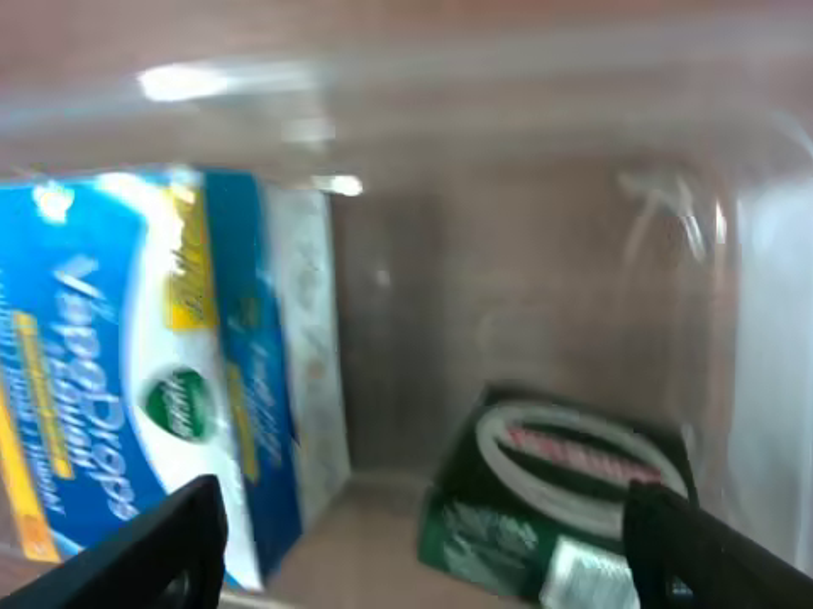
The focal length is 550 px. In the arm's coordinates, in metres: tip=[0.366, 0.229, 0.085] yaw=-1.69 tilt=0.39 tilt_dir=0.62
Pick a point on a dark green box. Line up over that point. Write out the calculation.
Dark green box: at (571, 498)
Spot straight below the gripper: (517, 366)
Error right in the picture ≈ 0.021 m
Error up in the picture ≈ -0.016 m
Picture right, in the arm's axes = (cos(yaw), sin(yaw)) = (cos(-1.69), sin(-1.69)) = (-0.119, -0.993)
Picture up, in the arm's axes = (-sin(yaw), cos(yaw)) = (0.993, -0.119)
Move = error right × picture right + error up × picture up = 0.021 × (-0.119, -0.993) + (-0.016) × (0.993, -0.119) = (-0.018, -0.019) m
Goal = tip + move = (0.366, 0.229) + (-0.018, -0.019) = (0.348, 0.210) m
Distance to move = √((-0.018)² + (-0.019)²) = 0.026 m
Already lined up (within 0.02 m)? 0.026 ≥ 0.02, so no
